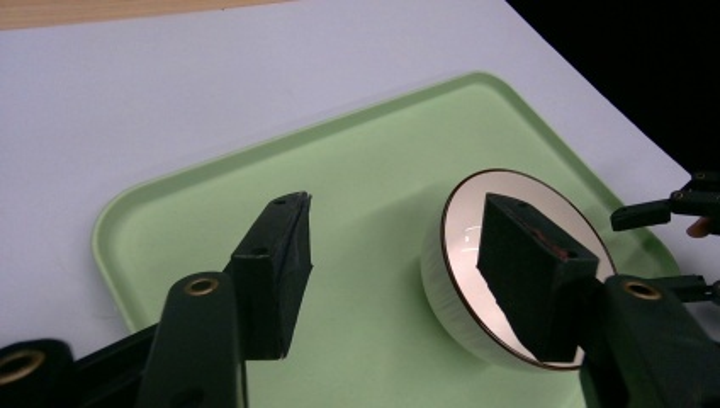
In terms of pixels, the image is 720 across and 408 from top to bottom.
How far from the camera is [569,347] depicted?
3.05 inches

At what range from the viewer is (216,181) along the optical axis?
27.2cm

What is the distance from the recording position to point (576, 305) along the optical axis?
7.5cm

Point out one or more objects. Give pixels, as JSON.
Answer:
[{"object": "bowl", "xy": [462, 255]}, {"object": "tray", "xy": [357, 160]}]
